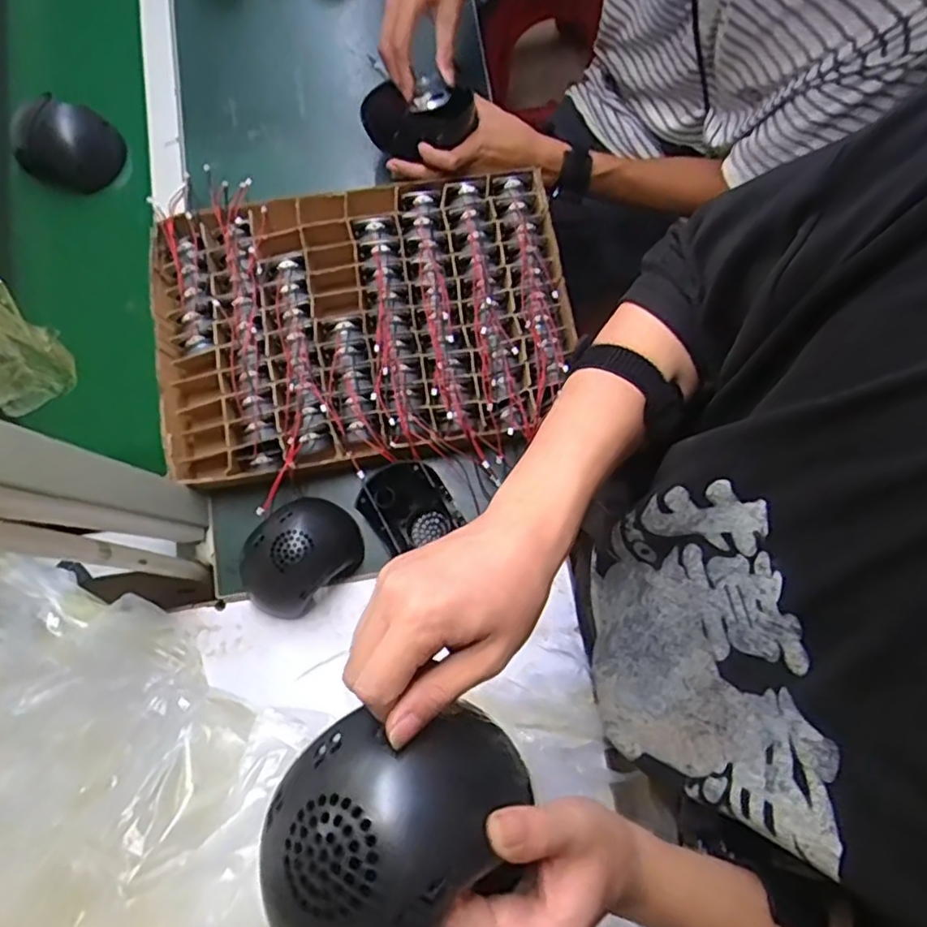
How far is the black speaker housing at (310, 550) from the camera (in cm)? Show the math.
Edge pixels: (250, 599), (351, 515)
Real span ≈ 13.6 cm
Span in the image = √((351 − 250)² + (599 − 515)²) = 131 px
Focal length ≈ 630 px
Depth = focal length × real span ÷ span in the image = 630 × 13.6 ÷ 131 = 65.4 cm
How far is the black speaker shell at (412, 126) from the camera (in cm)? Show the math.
Edge pixels: (360, 121), (478, 121)
Real span ≈ 13.6 cm
Span in the image = 478 − 360 = 118 px
Depth = focal length × real span ÷ span in the image = 630 × 13.6 ÷ 118 = 72.6 cm
